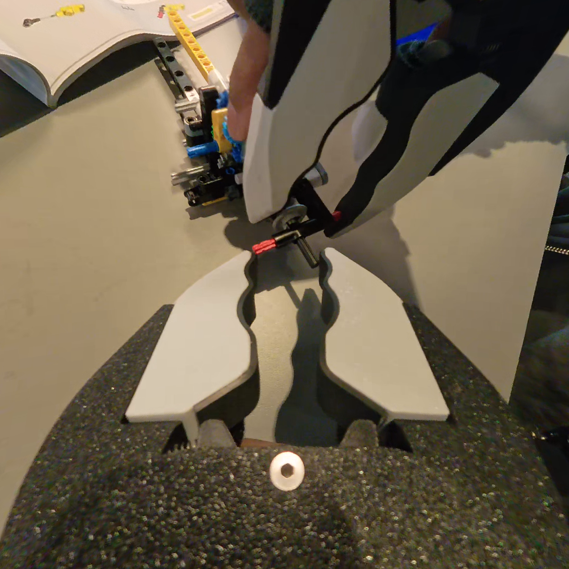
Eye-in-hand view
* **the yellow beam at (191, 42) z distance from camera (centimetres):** 17.4
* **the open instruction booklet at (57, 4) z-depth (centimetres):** 19.7
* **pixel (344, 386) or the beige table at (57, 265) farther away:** beige table at (57, 265)
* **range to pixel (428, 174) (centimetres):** 12.8
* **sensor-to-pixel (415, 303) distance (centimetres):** 17.6
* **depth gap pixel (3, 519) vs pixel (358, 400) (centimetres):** 5.1
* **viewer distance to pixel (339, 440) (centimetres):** 14.4
